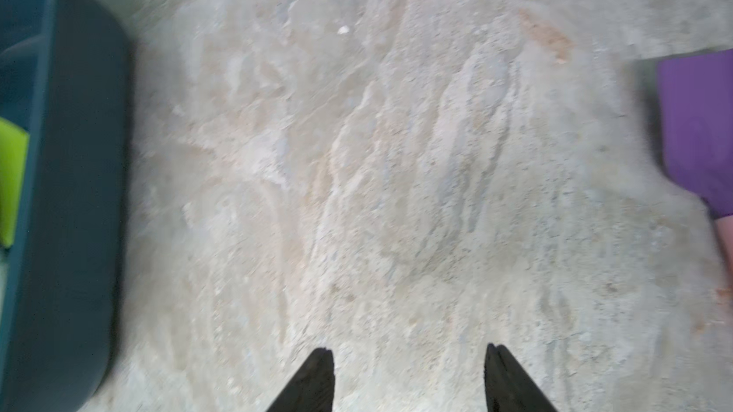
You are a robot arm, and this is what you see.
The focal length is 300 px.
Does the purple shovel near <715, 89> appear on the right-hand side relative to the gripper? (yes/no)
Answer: yes
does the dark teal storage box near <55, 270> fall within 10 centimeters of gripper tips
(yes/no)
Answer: no
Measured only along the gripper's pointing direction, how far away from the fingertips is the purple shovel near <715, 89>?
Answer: 14.2 centimeters in the pointing direction.
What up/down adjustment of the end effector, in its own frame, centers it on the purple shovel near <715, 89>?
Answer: The gripper should go 6.0 centimeters up.
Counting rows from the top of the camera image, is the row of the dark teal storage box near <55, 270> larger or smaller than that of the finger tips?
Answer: The row number is smaller for the dark teal storage box near <55, 270>.
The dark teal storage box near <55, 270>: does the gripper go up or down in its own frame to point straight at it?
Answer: The gripper should go down.
